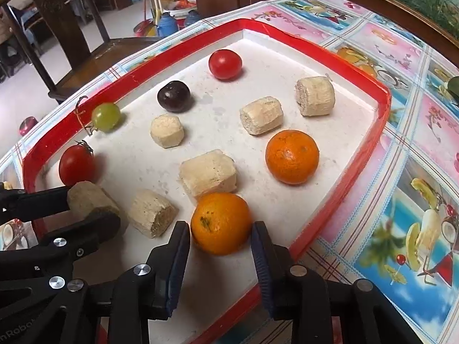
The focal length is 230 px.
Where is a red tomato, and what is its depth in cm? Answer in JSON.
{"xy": [225, 63], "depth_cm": 19.1}
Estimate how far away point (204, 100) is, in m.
0.196
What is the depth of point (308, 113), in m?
0.170
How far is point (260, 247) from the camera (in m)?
0.094
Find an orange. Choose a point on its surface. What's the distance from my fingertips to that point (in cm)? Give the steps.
Where the fingertips would meet: pixel (220, 230), depth ≈ 12.9 cm
Orange: pixel (221, 219), depth ≈ 10.9 cm
Forward = object depth - fingertip depth = 10.9 - 12.9 = -2.0 cm
Right of the fingertips ≈ 0.0 cm
Down from the fingertips ≈ -1.2 cm
Total distance = √(forward² + right² + down²) = √((-2.0)² + 0.0² + (-1.2)²) = 2.3 cm
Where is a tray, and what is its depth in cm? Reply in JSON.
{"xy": [219, 290], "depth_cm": 11.8}
